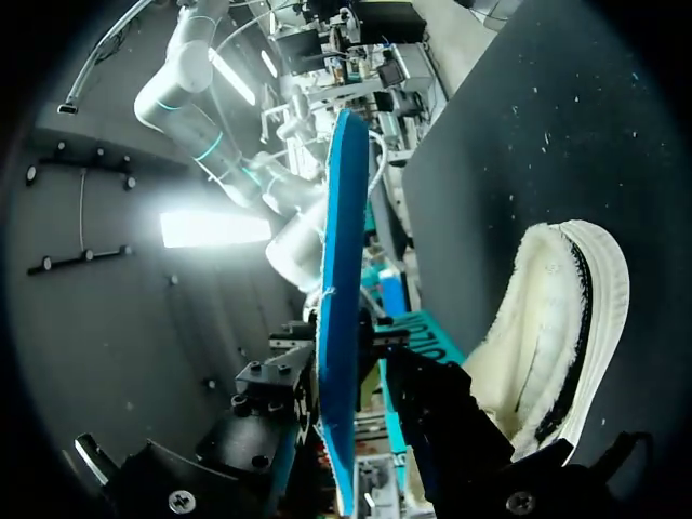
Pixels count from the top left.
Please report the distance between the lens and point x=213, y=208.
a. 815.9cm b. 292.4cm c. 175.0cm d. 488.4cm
b.

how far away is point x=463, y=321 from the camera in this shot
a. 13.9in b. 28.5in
a.

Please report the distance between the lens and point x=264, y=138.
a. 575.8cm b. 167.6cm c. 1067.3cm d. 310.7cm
b.

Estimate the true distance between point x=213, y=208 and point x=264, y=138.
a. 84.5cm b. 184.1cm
b.

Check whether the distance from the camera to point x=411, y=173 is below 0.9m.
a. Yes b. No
a.

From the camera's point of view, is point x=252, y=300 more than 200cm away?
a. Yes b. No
a.

